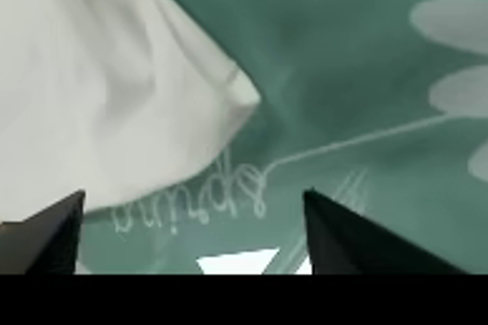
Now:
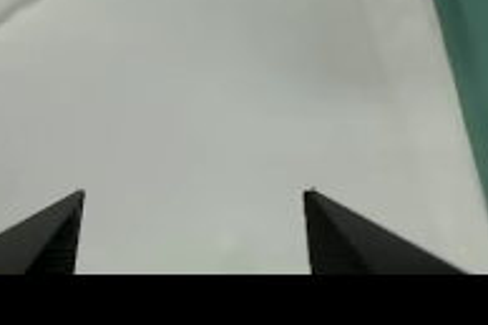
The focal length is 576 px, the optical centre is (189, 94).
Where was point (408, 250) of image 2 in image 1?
on the gripper
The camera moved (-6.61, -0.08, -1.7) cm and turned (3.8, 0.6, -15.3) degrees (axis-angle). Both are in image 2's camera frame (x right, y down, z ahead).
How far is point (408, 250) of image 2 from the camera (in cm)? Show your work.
Match in image 1: it moves with the camera, so can't triangulate
Depth ≈ 14.4 cm
